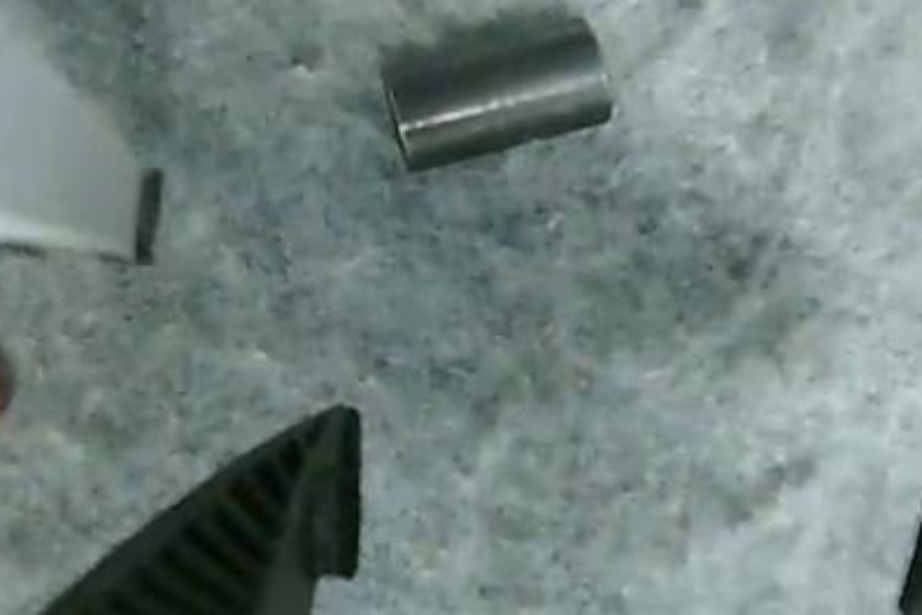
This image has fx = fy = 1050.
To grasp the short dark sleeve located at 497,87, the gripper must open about 3.4 centimetres.
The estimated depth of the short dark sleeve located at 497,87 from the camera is 16.2 centimetres.
